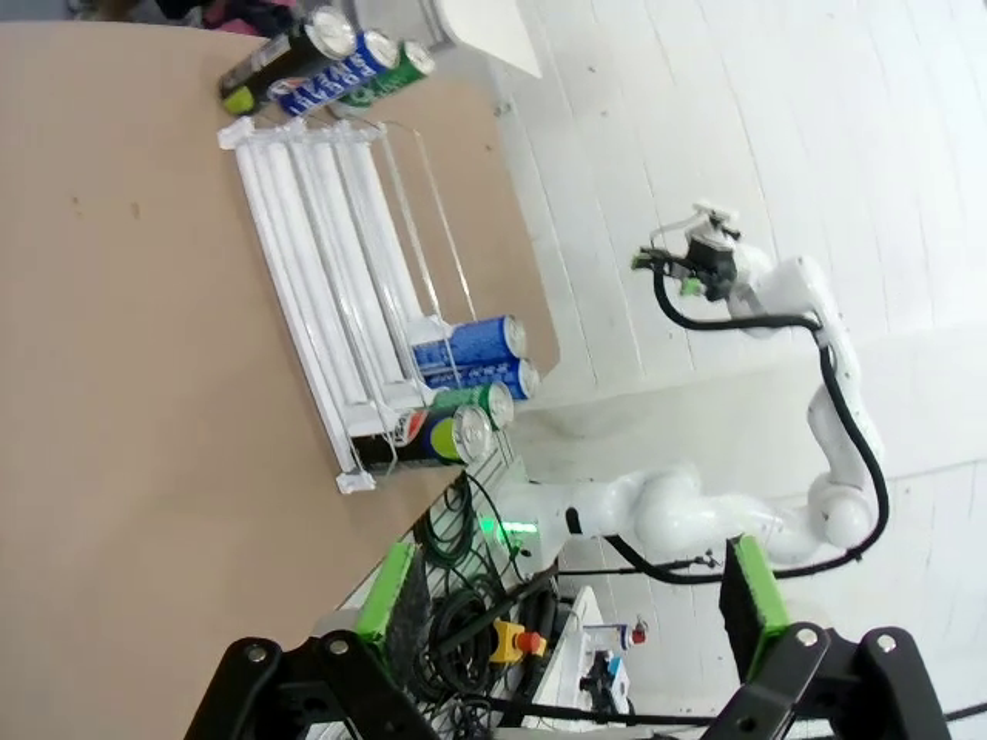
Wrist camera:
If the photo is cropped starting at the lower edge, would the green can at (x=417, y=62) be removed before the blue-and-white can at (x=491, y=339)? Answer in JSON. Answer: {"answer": "no"}
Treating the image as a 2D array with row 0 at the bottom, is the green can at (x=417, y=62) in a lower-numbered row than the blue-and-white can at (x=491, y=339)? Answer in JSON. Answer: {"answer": "no"}
